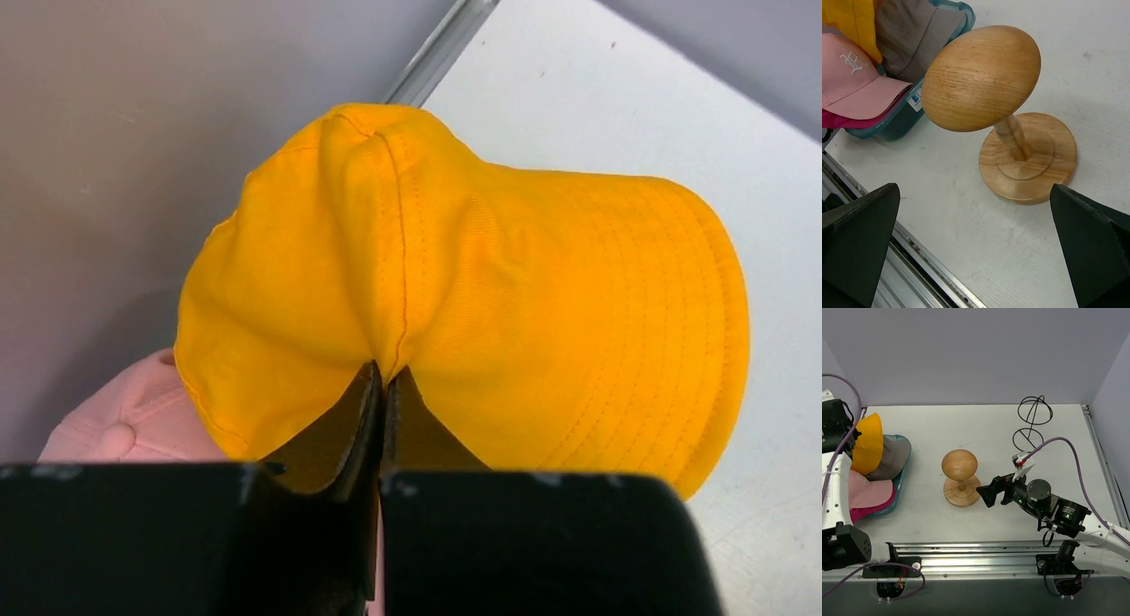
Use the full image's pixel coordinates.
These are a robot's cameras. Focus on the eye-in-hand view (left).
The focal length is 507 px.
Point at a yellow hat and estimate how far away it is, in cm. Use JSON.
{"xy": [514, 257], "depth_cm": 16.6}
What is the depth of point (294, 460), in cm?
7.7
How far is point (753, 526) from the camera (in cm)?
41.8
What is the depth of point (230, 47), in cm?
25.5
